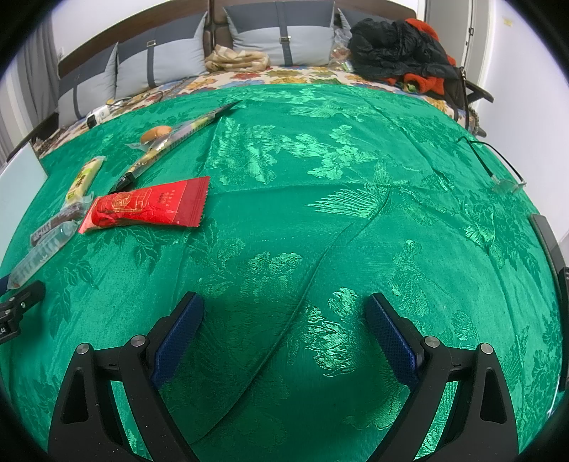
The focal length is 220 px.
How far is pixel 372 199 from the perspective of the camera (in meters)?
0.164

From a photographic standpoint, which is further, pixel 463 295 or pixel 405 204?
pixel 405 204

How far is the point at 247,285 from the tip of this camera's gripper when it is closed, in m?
0.023

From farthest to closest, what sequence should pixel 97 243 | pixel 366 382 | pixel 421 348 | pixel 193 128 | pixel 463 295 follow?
pixel 193 128
pixel 97 243
pixel 463 295
pixel 366 382
pixel 421 348

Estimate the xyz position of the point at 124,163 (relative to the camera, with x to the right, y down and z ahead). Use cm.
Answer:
(-20.2, -9.3, 21.8)

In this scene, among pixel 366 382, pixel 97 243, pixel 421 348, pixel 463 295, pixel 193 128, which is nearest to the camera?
pixel 421 348

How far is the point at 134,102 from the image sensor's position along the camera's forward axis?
2.257 ft

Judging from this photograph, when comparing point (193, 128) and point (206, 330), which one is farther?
point (193, 128)

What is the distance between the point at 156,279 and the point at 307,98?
0.344m

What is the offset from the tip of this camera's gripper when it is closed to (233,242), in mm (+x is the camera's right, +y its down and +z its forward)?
(-32, -32, 11)

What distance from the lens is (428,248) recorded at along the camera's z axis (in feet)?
0.441

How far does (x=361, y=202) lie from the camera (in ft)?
0.530

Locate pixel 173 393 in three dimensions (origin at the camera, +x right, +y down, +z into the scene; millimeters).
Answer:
(-57, 83, 83)

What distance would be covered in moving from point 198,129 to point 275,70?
0.842m

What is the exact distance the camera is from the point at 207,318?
4.34 inches

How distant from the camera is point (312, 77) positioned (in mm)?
694

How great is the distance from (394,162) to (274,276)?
17.4cm

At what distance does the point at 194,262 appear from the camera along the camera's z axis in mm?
132

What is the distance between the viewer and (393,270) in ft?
0.413

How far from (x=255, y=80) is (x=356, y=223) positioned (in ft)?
2.559

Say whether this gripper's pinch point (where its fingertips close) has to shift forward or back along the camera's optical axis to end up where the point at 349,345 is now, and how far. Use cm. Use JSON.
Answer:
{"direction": "back", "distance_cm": 2.8}

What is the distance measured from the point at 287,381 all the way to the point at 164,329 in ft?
0.207

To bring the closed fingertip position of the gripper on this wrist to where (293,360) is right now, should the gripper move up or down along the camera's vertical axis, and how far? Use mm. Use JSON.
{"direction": "down", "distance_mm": 26}

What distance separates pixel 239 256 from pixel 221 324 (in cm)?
4.4

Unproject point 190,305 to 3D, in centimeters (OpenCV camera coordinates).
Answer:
(-4.4, 3.4, 9.5)

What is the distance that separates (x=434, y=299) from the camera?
11.2 centimetres

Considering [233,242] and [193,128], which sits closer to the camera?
[233,242]
